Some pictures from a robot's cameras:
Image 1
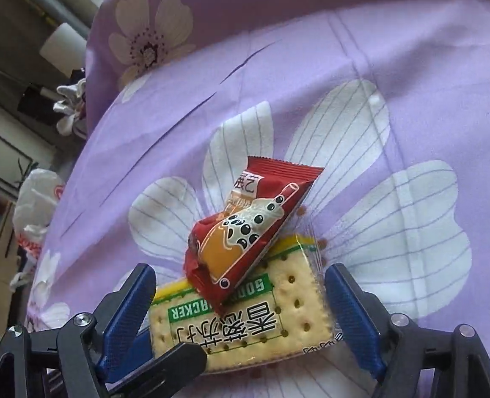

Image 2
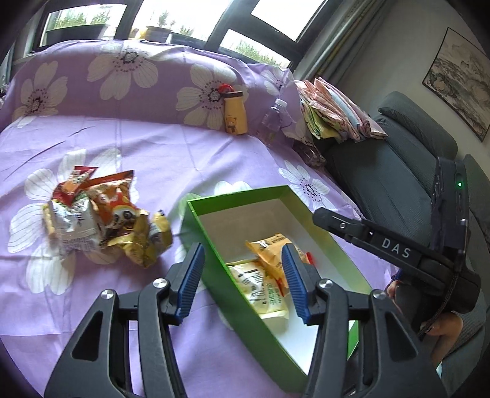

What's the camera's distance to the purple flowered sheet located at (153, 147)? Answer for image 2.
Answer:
34.5 cm
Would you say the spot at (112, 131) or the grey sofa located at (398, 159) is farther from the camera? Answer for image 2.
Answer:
The grey sofa located at (398, 159)
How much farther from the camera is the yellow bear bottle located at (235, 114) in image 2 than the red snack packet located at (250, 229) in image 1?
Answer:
41.3 cm
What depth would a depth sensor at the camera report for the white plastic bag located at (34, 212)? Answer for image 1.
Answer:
50.7 cm
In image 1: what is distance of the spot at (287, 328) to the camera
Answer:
9.7 cm
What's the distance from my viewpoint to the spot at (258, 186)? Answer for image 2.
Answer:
41.7 cm
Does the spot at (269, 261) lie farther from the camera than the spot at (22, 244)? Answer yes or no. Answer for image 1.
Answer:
No
